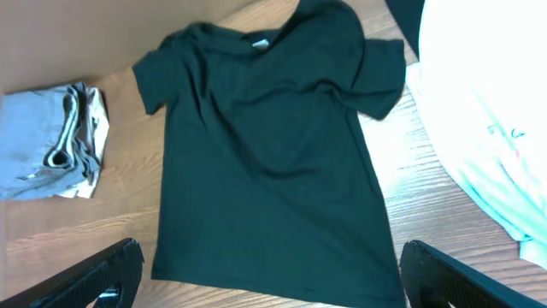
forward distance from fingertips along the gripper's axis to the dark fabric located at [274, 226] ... 334 millimeters.
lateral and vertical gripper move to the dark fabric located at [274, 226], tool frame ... Right by 5 millimeters, down by 261 millimeters.
